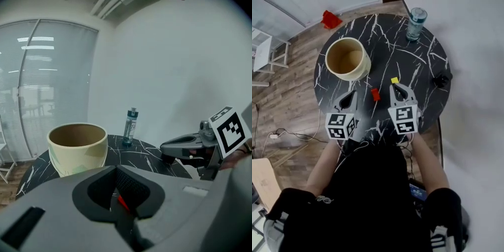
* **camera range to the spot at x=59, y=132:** 0.20m.
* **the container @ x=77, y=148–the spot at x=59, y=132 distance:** 0.15m.
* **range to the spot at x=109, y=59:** 0.96m.
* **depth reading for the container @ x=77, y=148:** 0.13m.
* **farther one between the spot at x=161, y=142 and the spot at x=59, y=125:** The spot at x=59, y=125.
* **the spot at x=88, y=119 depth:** 1.23m.
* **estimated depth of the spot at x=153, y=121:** 0.67m.
